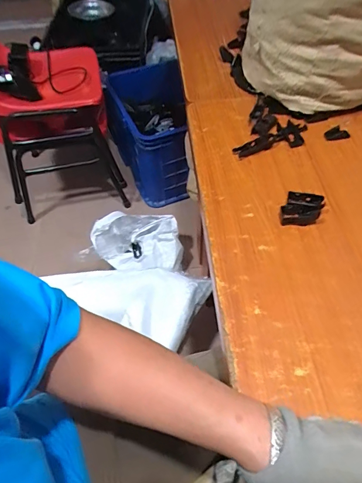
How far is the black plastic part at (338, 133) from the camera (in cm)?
59.5
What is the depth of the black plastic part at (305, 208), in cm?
49.6
